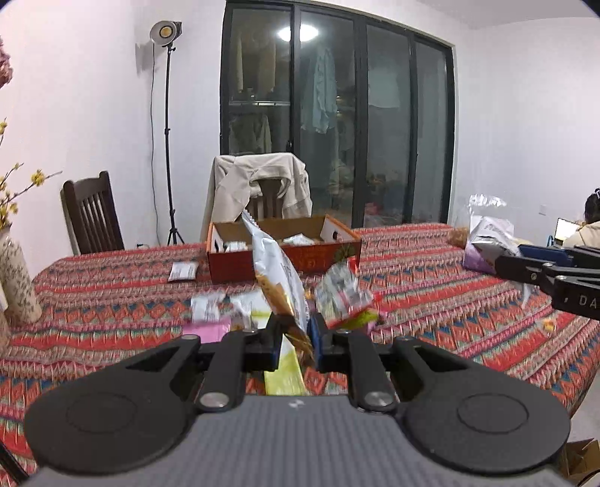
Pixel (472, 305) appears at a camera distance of 0.45 metres.
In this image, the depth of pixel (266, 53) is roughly 1.81 metres.
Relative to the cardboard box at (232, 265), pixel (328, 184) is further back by 1.79 metres.
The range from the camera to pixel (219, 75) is 1.68 metres.
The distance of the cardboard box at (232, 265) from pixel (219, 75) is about 1.77 metres.
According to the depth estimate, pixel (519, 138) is 1.94 metres from the camera.
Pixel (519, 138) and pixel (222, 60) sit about 2.76 metres from each other.
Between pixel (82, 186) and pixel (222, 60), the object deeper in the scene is pixel (222, 60).
